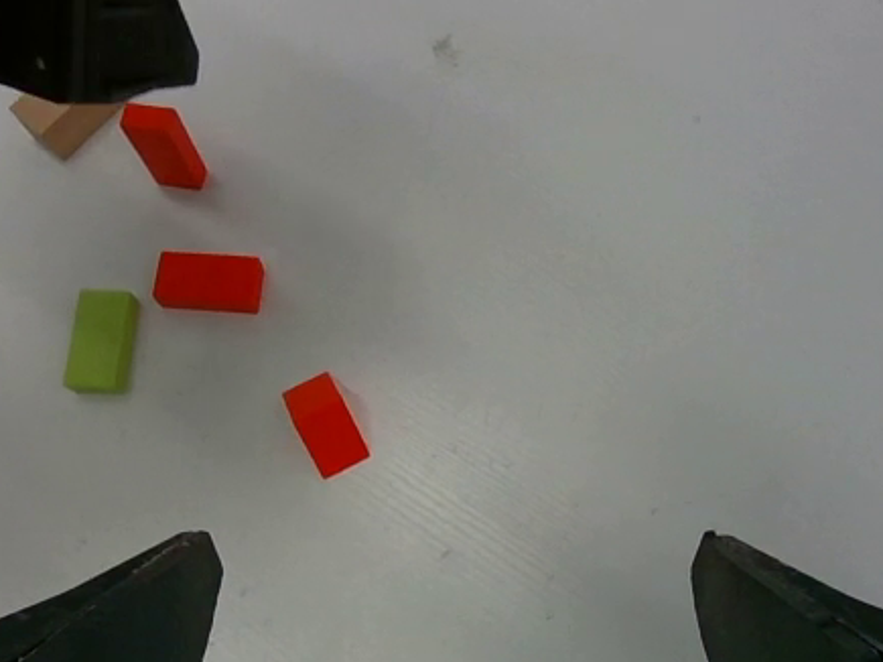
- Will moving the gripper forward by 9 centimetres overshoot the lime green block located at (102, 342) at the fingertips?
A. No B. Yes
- A
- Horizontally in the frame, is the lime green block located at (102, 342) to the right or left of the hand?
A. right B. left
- B
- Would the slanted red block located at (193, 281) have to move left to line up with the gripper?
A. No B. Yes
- A
